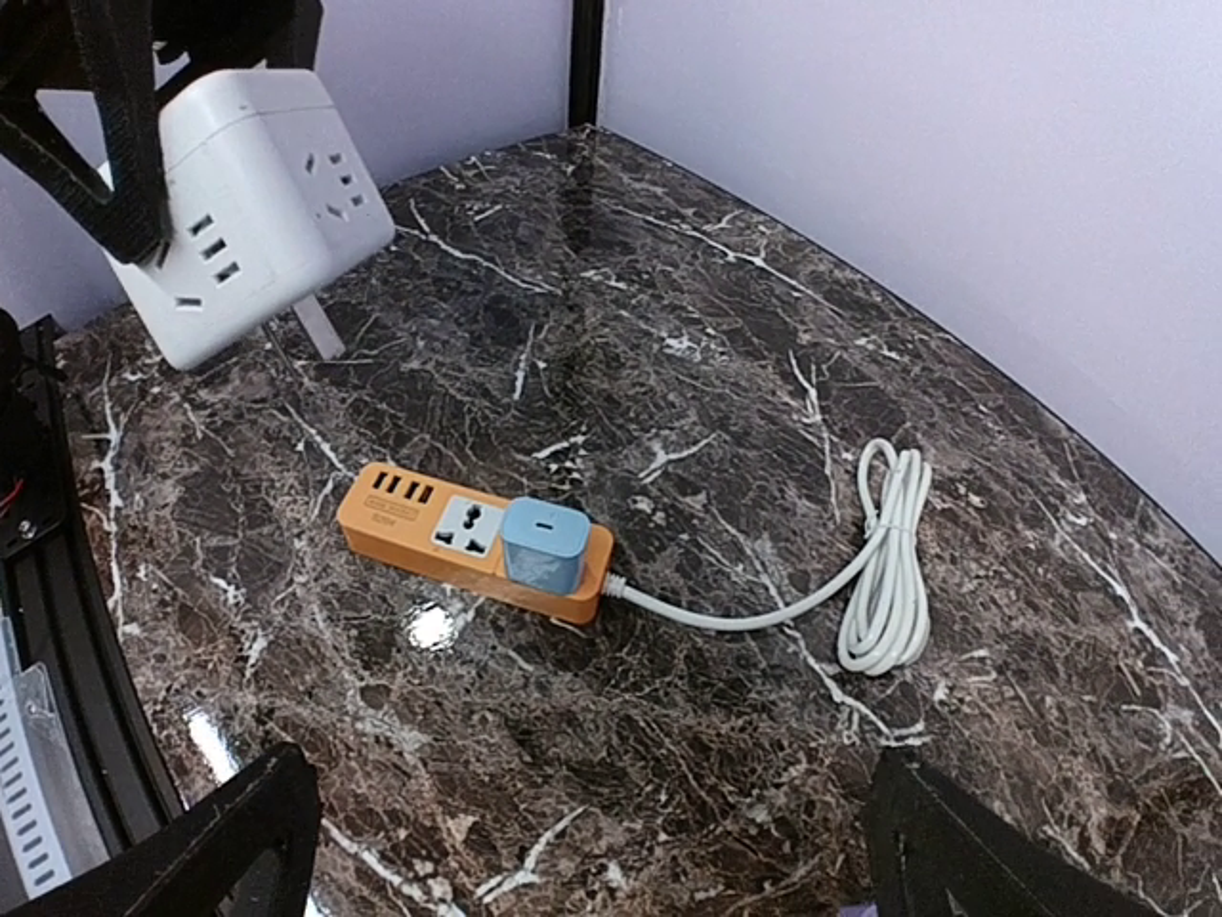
<question>Suppose the white adapter got nudged directly away from the blue plug. Would it move to the right or left in the image?</question>
<answer>left</answer>
<question>If a banner gradually covered the image from the bottom up, which of the white adapter or the blue plug would be hidden first?</question>
<answer>the blue plug</answer>
<question>Which appears later when sweeping across the photo from left to right, the blue plug or the white adapter?</question>
<answer>the blue plug</answer>
<question>With two side-by-side cameras at this spot, which would have the smaller pixel offset between views: the white adapter or the blue plug?</question>
<answer>the blue plug</answer>
<question>Suppose the picture is drawn on a screen starting at its top row. Which shows up first, the white adapter or the orange power strip?</question>
<answer>the white adapter</answer>
